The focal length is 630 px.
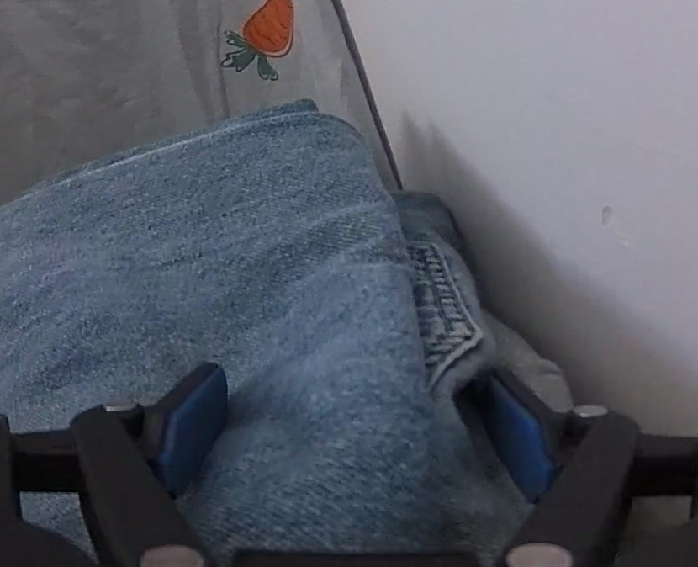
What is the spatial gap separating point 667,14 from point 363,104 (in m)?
0.182

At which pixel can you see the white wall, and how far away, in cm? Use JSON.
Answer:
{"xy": [684, 22], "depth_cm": 9.8}

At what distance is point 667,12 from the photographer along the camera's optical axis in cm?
10.0

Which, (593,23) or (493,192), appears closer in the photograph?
(593,23)

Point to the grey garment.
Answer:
(531, 366)

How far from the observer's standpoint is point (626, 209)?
142 mm

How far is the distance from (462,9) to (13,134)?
23.3cm

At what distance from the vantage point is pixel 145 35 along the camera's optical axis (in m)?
0.274

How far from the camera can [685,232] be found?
4.97 inches

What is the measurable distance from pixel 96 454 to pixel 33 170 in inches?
10.28

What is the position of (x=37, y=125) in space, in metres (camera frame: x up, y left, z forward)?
(0.076, 0.158, 0.281)

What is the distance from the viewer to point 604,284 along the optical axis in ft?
0.546

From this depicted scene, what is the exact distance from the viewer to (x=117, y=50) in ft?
0.901

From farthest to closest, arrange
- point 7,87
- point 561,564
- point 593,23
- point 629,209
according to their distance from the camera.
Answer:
point 7,87 → point 629,209 → point 593,23 → point 561,564

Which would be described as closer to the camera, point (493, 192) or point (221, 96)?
point (493, 192)

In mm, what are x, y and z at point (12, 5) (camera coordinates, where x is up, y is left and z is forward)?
(129, 162, 247)

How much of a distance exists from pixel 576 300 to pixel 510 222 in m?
0.034

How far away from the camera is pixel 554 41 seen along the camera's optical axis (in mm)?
136

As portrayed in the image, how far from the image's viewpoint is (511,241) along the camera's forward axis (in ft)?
0.669
